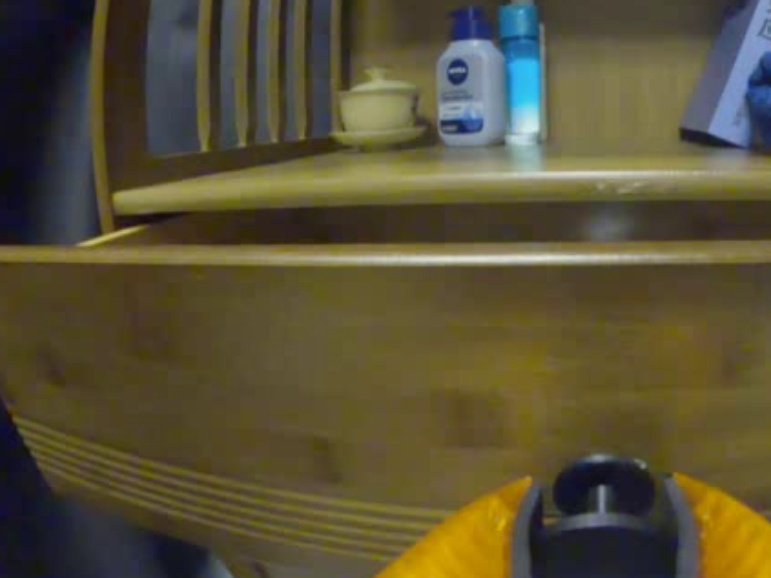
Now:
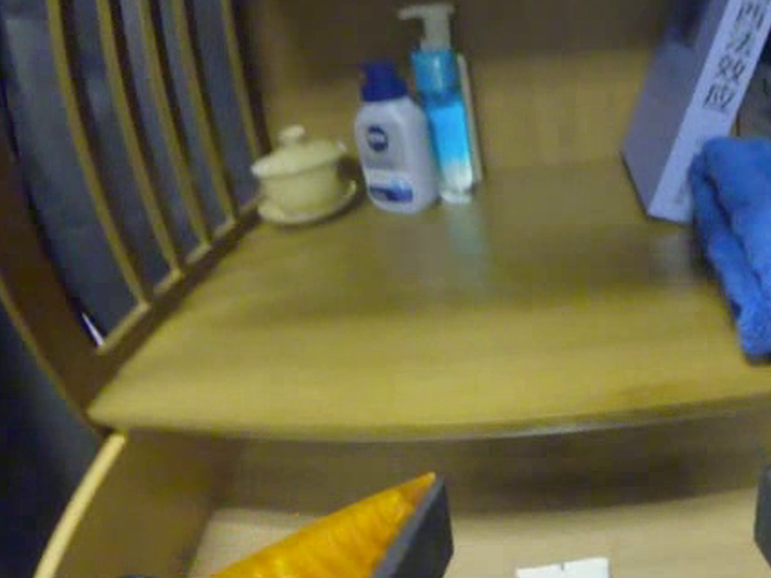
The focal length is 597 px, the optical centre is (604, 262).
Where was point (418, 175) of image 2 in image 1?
[490, 109]
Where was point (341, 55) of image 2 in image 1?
[430, 22]
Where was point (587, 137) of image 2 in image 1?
[649, 113]
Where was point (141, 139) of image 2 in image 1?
[250, 17]
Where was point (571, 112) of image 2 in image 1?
[634, 89]
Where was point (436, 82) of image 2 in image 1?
[518, 28]
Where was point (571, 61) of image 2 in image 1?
[638, 42]
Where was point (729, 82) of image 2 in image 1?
out of view
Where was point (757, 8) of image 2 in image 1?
out of view
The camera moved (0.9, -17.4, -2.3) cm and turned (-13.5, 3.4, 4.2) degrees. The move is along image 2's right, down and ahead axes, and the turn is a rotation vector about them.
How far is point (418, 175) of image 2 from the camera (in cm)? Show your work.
In image 1: (490, 109)
Lens distortion: too large to triangulate
Estimated depth: about 46.6 cm
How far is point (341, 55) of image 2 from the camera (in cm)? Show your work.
In image 1: (430, 22)
Lens distortion: too large to triangulate
Estimated depth: about 49.2 cm
